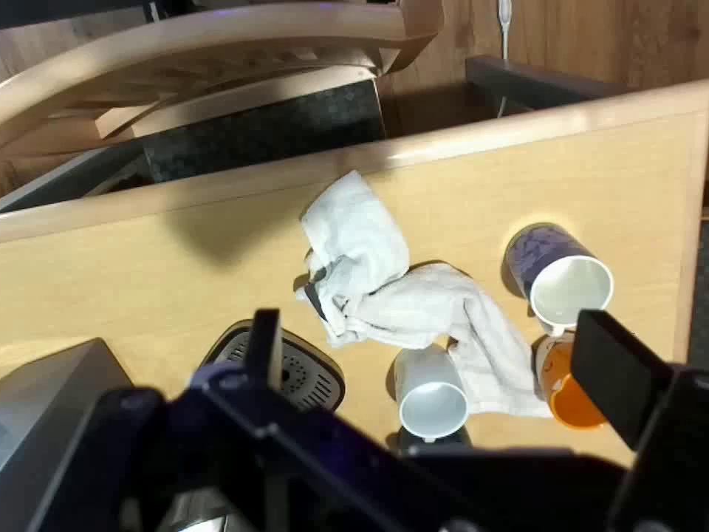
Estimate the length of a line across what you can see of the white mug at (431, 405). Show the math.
Real span ≈ 9.9 cm
Opposite edges: (423, 350), (437, 437)
Apparent span = √((437 - 423)² + (437 - 350)²) = 88 px
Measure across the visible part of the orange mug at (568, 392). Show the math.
Real span ≈ 10.7 cm
Opposite edges: (548, 337), (582, 428)
Apparent span = √((582 - 548)² + (428 - 337)²) = 97 px
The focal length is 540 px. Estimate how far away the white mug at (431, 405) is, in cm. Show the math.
Depth = focal length · real span / apparent span = 540 · 9.9 / 88 = 60.8 cm
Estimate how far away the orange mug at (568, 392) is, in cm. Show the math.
Depth = focal length · real span / apparent span = 540 · 10.7 / 97 = 59.6 cm
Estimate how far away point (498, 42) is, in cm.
129.9
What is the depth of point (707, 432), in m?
0.094
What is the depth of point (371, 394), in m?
0.684
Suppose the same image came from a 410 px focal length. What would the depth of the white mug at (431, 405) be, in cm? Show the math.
Depth = focal length · real span / apparent span = 410 · 9.9 / 88 = 46.1 cm
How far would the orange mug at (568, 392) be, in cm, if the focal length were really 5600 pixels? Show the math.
Depth = focal length · real span / apparent span = 5600 · 10.7 / 97 = 617.7 cm
